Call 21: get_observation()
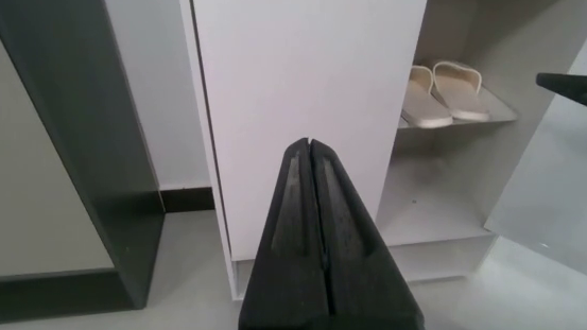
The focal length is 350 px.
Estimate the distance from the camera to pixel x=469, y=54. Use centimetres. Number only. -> 73.9
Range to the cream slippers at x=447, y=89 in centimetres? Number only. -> 69.0
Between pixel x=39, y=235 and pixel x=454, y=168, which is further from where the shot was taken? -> pixel x=454, y=168
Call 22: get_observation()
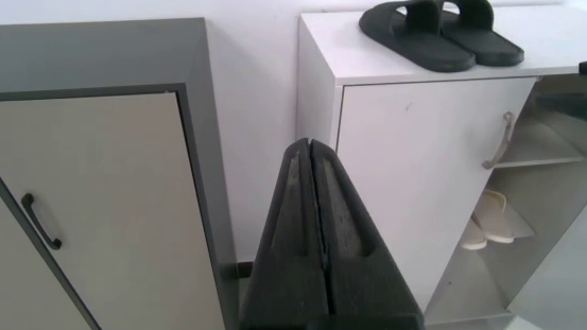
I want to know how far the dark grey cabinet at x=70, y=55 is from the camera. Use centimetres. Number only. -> 48.4
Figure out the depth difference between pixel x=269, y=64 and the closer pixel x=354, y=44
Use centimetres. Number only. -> 18.2
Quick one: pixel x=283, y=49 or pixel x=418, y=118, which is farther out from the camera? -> pixel x=283, y=49
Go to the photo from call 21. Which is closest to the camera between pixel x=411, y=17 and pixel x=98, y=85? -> pixel x=411, y=17
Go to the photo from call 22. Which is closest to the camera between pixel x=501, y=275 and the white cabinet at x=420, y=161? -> white cabinet at x=420, y=161
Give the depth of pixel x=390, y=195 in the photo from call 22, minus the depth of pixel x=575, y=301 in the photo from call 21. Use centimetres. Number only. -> -18.4
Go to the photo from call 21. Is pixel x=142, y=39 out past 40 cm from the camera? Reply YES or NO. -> YES
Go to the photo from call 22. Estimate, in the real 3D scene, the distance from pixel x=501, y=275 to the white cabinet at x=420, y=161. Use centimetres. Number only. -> 58.3
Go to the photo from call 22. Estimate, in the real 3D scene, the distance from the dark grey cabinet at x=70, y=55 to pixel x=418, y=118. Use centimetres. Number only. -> 50.6
